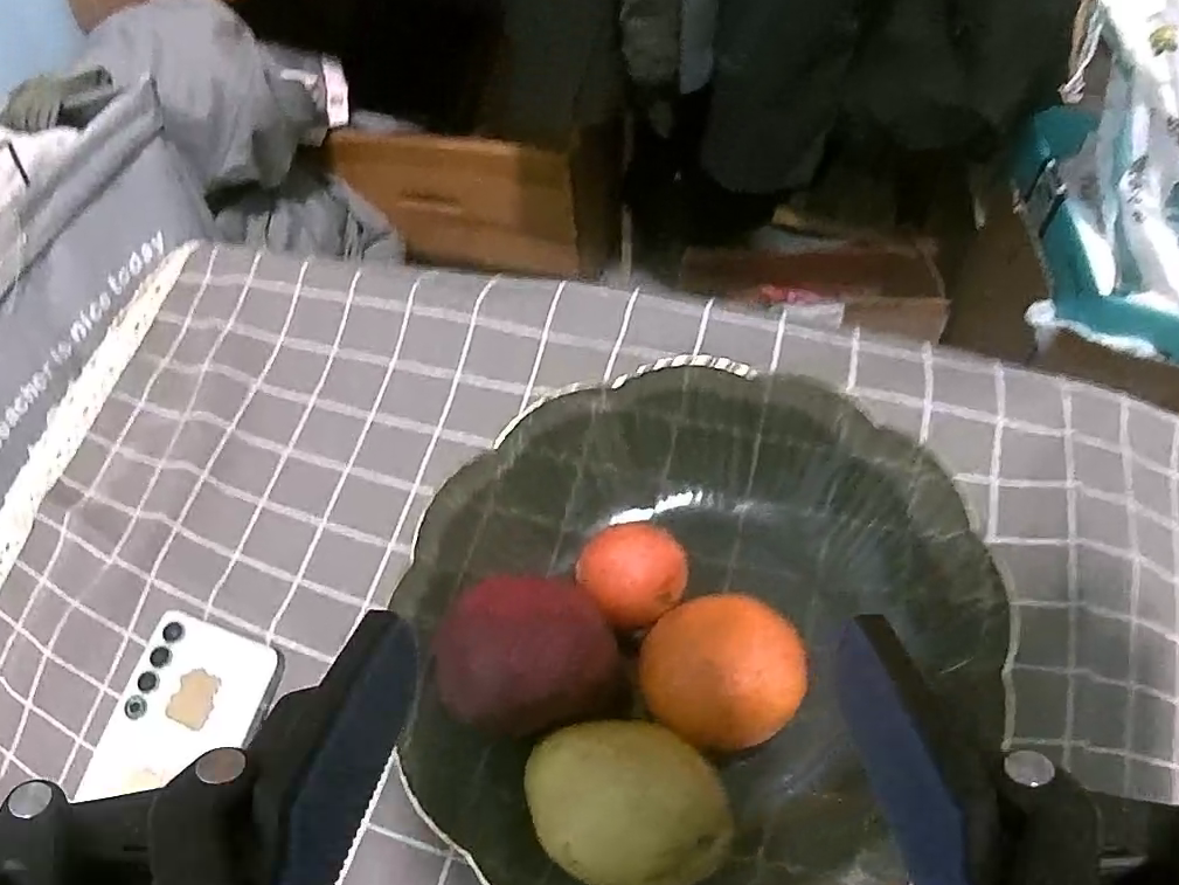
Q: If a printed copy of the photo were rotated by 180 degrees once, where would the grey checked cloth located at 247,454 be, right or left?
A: right
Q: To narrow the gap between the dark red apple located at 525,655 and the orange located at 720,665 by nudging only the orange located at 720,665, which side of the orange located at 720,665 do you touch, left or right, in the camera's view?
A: right
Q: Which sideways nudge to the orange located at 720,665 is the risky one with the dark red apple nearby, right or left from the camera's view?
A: left
